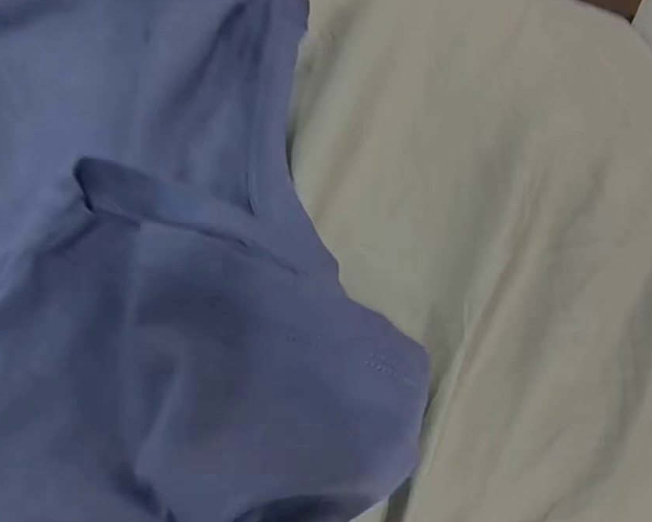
pixel column 112, row 389 z-depth (cm): 12.5
pixel column 509, row 363 depth from viewpoint (cm): 14.7
distance pixel column 112, row 389 to pixel column 300, row 344 (cm): 6.2
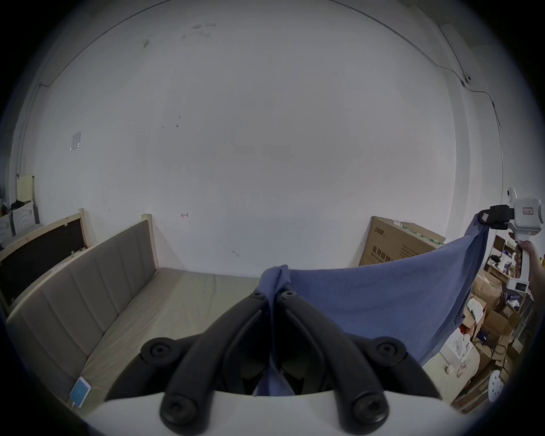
pixel column 186, row 300 z-depth (cm): 72.2
pixel column 135, row 199 depth from viewpoint (cm): 83.4
distance pixel column 233, row 180 to pixel column 231, row 258 (cm): 49.1
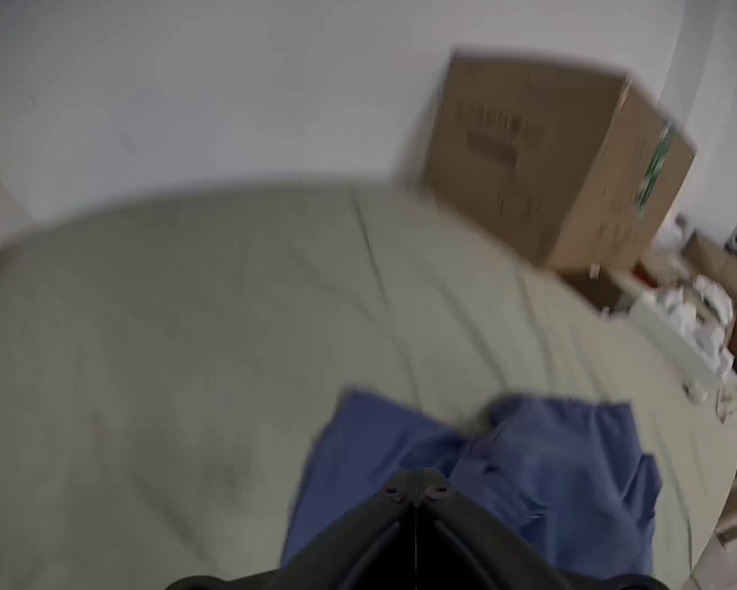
pixel column 370, row 113 z-depth (cm): 89.1
pixel column 693, row 362 depth from viewpoint (cm): 41.2
distance pixel column 370, row 113 to pixel column 339, row 485 (cm): 97.1
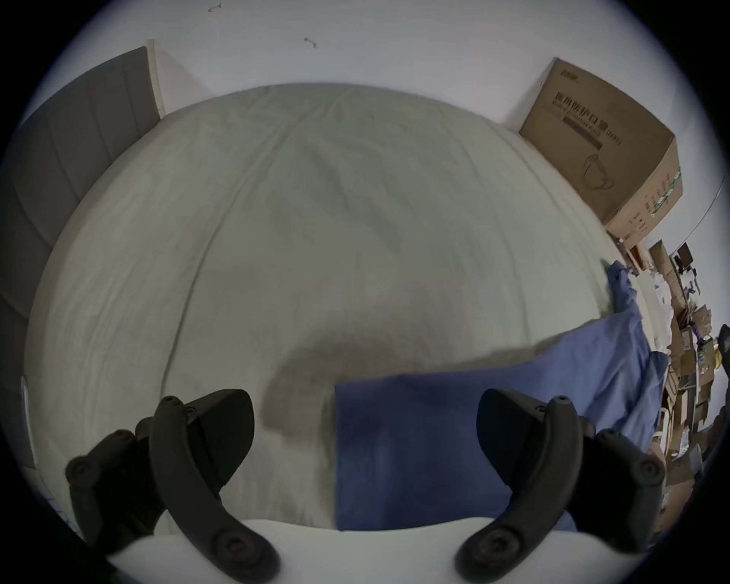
pixel column 479, row 153 z-depth (cm): 31.1
pixel column 392, row 281 depth from viewpoint (cm): 14.8
distance pixel column 308, row 228 to pixel column 236, row 126 (cm): 31.0
